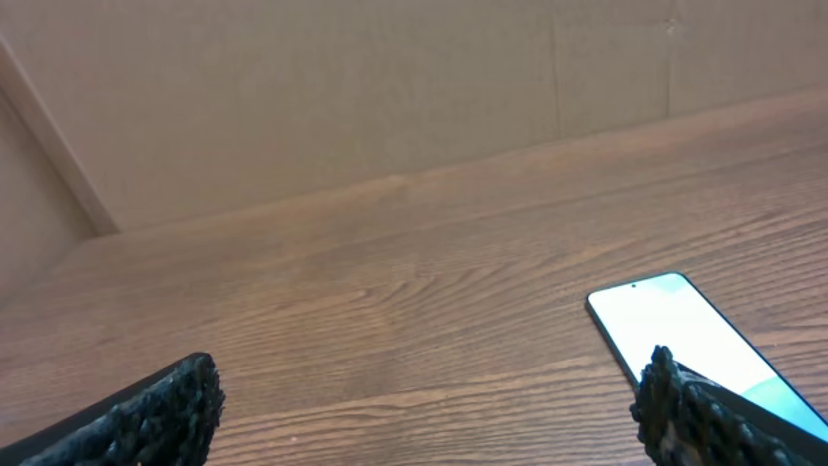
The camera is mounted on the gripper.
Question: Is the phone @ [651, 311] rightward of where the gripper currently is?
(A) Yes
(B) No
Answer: (A)

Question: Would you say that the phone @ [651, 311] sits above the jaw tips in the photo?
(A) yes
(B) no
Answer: (A)

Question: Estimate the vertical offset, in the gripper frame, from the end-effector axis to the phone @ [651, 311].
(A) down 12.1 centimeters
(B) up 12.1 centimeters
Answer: (A)

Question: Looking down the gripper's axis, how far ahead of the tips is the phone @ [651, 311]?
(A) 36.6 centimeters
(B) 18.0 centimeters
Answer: (B)

